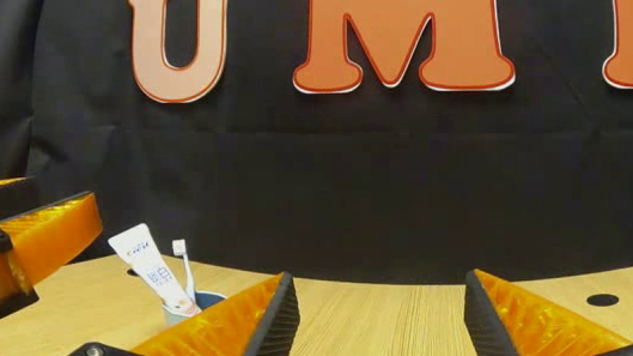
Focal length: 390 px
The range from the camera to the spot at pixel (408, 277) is 0.615 metres.
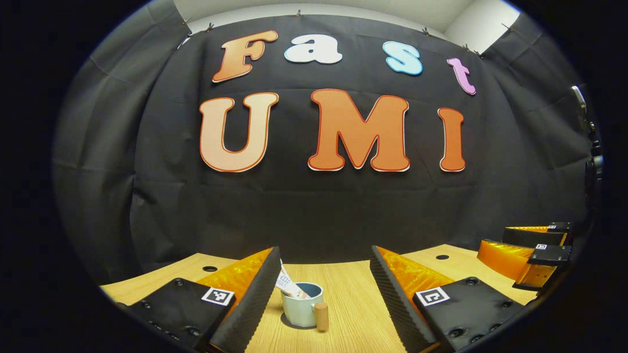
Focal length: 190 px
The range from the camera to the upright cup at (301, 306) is 0.255 metres.
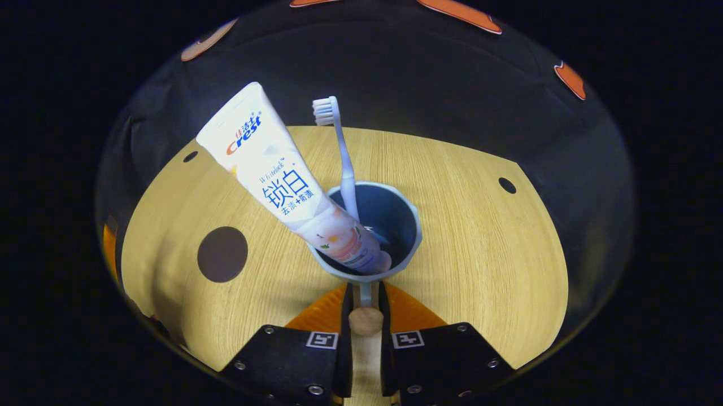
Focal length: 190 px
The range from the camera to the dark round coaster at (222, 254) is 0.181 metres.
